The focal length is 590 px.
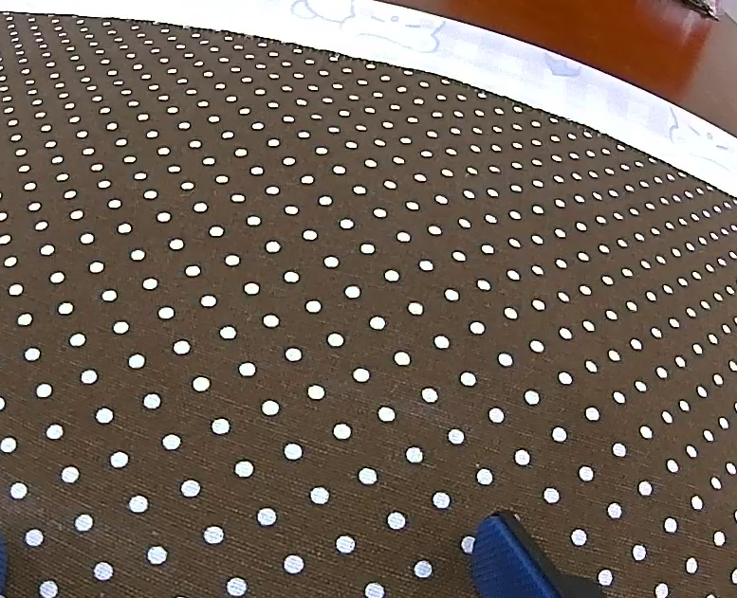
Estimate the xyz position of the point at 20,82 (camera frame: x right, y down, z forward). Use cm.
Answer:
(-14.2, -9.8, 20.6)

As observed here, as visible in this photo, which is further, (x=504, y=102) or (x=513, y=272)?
(x=504, y=102)

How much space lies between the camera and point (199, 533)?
10.4 centimetres

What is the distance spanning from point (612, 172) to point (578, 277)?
78 millimetres

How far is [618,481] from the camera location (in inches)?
5.12

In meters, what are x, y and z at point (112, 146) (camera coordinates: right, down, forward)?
(-0.084, -0.054, 0.181)

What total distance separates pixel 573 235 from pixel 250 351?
117mm

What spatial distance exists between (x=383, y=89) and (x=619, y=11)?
34.6cm

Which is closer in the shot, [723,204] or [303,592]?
[303,592]

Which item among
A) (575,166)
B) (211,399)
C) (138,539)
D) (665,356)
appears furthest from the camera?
(575,166)

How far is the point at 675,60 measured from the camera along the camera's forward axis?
379 mm

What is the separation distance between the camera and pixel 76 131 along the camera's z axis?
186mm

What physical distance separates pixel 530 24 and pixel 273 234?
0.903 feet

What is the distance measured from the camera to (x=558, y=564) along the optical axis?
0.373 feet

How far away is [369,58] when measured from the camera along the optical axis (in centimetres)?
25.1

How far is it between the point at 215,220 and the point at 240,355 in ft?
0.159

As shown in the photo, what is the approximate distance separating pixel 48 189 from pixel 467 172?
0.140 meters

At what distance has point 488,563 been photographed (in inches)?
3.99

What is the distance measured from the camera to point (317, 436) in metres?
0.124

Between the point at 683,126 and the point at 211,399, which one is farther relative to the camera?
the point at 683,126

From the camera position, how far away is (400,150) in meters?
0.203

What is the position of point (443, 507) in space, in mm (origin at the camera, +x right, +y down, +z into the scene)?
(17, 43, 118)

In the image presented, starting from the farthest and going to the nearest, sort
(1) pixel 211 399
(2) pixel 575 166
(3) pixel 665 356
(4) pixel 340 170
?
(2) pixel 575 166 > (4) pixel 340 170 > (3) pixel 665 356 > (1) pixel 211 399
